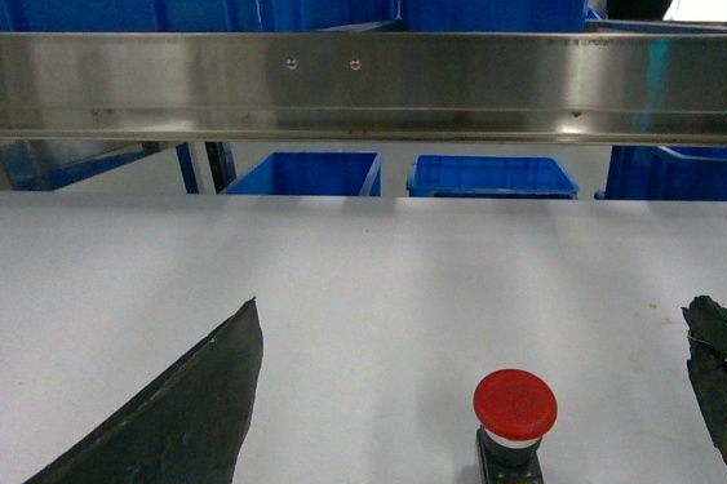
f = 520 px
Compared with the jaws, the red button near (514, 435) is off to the right.
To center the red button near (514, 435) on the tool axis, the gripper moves 0.030 metres right and 0.126 metres down.
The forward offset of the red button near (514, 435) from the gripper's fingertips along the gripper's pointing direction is 0.072 metres.
